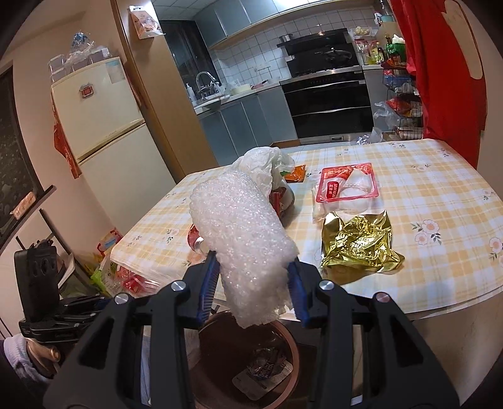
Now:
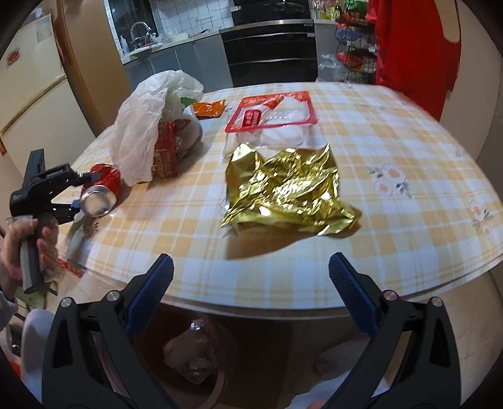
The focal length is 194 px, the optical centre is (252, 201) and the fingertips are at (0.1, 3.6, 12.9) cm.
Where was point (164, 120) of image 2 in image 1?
[272, 190]
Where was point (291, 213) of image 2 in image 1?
[361, 259]
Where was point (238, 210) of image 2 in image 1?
[329, 258]
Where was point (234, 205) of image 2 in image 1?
[327, 255]
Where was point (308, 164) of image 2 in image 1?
[372, 226]
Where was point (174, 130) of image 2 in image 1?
[279, 198]
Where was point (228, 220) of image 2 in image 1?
[324, 264]
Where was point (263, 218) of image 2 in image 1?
[344, 262]
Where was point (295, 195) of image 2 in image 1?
[364, 247]
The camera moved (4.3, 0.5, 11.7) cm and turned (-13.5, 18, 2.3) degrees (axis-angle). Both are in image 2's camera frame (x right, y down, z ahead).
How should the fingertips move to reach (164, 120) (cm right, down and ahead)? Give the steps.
Match in image 1: (272, 190)
Lens distortion: too large to triangulate
Depth by eye ≈ 23.8 cm
Right of the camera ≈ -12.4 cm
Down from the camera ≈ -11.5 cm
Offset = (right, down, depth) - fingertips = (-12.4, -11.5, 23.8) - (0.1, 3.6, 12.9) = (-12.5, -15.1, 10.9) cm
Between the fingers? no
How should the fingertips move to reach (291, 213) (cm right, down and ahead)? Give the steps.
Match in image 1: (361, 259)
Lens distortion: too large to triangulate
Depth by eye ≈ 18.5 cm
Right of the camera = (x - centre x) × depth / focal length = (291 - 252) × 18.5 / 194 = 3.7 cm
Down from the camera = (y - centre y) × depth / focal length = (213 - 201) × 18.5 / 194 = 1.1 cm
Offset = (right, down, depth) - fingertips = (3.7, 1.1, 18.5) - (0.1, 3.6, 12.9) = (3.6, -2.5, 5.6) cm
Between the fingers? no
